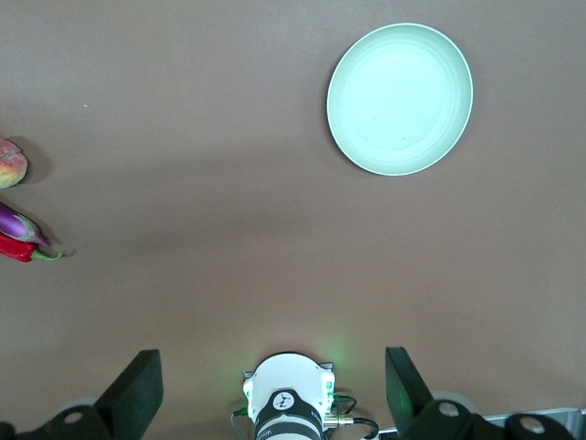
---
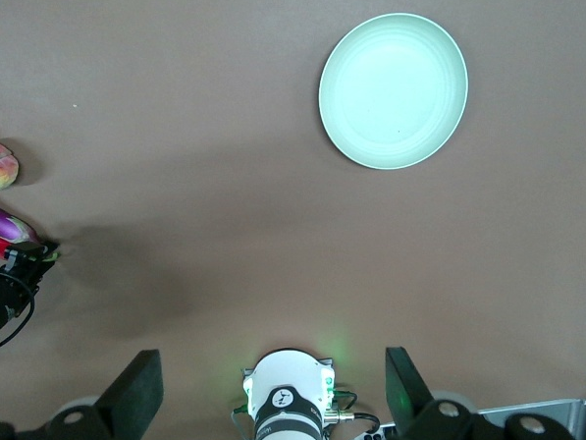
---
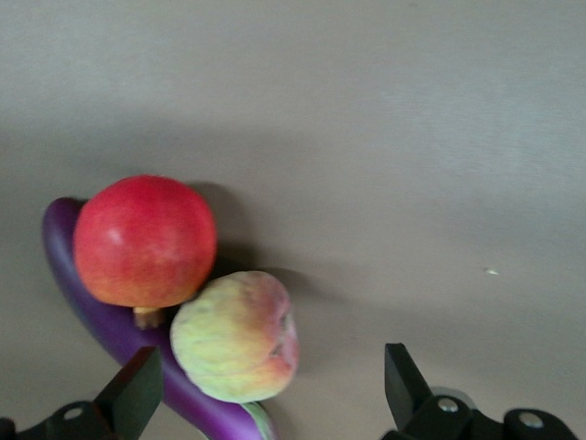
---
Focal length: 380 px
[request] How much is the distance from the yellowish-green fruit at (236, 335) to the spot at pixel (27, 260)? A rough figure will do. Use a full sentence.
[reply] The segment joining the yellowish-green fruit at (236, 335) and the spot at pixel (27, 260) has a length of 18 cm.
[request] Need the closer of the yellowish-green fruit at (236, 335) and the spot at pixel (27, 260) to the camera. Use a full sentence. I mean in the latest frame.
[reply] Comparing the yellowish-green fruit at (236, 335) and the spot at pixel (27, 260), the smaller distance from the camera belongs to the yellowish-green fruit at (236, 335).
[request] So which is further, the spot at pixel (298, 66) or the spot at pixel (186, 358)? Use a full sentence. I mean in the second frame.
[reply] Between the spot at pixel (298, 66) and the spot at pixel (186, 358), the object deeper in the scene is the spot at pixel (186, 358).
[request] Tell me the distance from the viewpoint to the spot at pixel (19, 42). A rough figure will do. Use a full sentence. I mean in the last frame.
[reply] Measured from the camera, the spot at pixel (19, 42) is 24 cm away.
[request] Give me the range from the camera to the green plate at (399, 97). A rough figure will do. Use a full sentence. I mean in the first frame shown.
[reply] From the lens, the green plate at (399, 97) is about 58 cm away.
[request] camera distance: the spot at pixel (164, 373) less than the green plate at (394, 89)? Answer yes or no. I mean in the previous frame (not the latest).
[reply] no
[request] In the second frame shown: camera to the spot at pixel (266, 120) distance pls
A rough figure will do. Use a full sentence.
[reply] The spot at pixel (266, 120) appears at a camera distance of 59 cm.
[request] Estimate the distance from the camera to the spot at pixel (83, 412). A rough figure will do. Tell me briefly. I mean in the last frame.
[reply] The spot at pixel (83, 412) sits 11 cm from the camera.
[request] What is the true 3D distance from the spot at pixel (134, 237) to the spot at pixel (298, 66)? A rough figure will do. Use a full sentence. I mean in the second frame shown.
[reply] The segment joining the spot at pixel (134, 237) and the spot at pixel (298, 66) has a length of 40 cm.
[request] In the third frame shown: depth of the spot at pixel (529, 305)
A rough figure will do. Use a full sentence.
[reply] The depth at the spot at pixel (529, 305) is 24 cm.
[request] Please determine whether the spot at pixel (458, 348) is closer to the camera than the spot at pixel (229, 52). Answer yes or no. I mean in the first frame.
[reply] no
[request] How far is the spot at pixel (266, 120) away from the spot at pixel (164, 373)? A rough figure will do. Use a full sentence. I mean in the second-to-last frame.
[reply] The distance of the spot at pixel (266, 120) from the spot at pixel (164, 373) is about 55 cm.
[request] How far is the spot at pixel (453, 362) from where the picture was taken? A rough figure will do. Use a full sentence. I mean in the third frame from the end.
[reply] The z-distance from the camera to the spot at pixel (453, 362) is 77 cm.
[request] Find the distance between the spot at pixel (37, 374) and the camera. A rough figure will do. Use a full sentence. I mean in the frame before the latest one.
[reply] Judging by eye, the spot at pixel (37, 374) is 78 cm from the camera.
